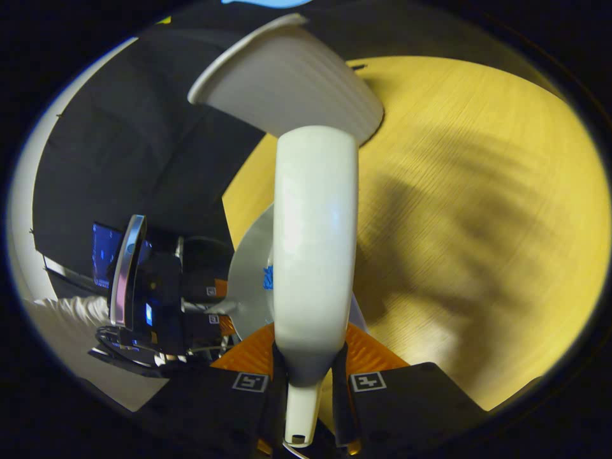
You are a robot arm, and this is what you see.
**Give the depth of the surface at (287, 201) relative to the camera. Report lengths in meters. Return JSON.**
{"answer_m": 0.086}

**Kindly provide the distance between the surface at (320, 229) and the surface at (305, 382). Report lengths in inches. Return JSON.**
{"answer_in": 4.2}

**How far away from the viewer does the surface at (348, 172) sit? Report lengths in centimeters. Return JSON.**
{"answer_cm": 8.5}

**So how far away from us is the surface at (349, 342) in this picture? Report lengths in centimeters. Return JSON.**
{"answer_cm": 10.0}

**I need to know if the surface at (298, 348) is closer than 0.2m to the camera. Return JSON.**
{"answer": true}

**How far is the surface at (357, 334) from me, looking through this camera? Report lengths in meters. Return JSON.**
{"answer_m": 0.109}

